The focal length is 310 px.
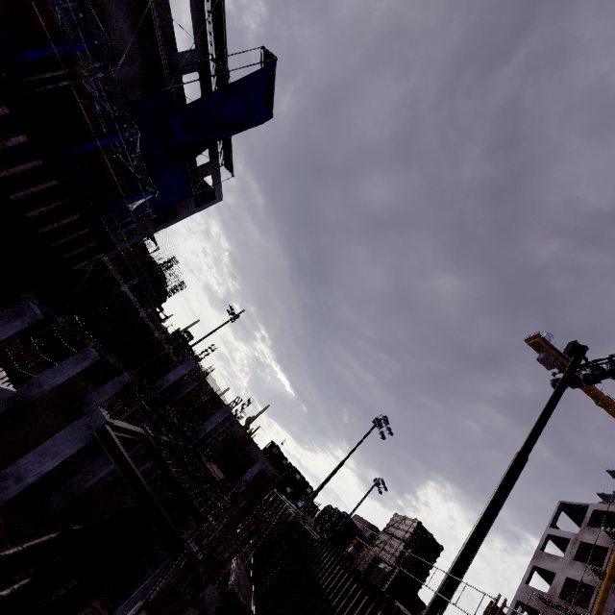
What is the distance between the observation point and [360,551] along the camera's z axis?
12.6 meters

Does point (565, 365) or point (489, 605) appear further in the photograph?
point (565, 365)

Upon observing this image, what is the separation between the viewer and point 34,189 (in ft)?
20.7

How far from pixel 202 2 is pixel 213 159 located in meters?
9.88

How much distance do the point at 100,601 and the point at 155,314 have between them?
899 inches

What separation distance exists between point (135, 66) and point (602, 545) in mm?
54572

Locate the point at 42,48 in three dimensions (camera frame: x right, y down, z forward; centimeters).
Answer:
(-468, -458, 544)

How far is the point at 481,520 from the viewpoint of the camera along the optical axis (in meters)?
8.71

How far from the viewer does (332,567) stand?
37.8ft

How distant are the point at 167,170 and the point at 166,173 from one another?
0.22 metres

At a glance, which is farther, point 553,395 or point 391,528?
point 391,528

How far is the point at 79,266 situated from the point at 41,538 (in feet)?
25.3

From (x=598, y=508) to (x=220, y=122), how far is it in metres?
52.3

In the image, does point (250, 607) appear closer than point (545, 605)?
Yes

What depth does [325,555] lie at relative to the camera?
1286 centimetres

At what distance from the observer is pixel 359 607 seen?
8.45 m

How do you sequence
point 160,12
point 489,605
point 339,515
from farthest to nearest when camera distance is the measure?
point 160,12, point 339,515, point 489,605

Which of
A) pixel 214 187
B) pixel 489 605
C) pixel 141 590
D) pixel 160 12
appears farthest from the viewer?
pixel 214 187

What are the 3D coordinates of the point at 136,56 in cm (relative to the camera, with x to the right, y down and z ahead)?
(-938, -1382, 1691)

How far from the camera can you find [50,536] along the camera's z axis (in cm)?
897

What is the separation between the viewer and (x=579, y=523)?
36875mm

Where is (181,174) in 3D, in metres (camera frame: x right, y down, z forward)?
(-9.19, -9.68, 22.36)

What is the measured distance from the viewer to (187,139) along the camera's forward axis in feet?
66.1
